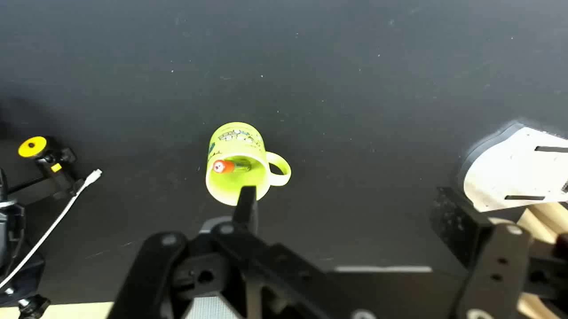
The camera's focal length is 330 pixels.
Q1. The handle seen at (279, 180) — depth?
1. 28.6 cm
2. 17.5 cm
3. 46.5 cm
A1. 3.

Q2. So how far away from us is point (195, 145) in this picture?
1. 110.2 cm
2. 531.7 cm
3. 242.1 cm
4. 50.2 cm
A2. 4.

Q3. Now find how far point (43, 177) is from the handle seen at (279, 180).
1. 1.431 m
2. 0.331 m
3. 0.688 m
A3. 2.

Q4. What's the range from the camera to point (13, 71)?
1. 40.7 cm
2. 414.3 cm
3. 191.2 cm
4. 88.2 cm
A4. 1.

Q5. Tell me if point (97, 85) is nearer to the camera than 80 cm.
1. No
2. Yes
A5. 2.

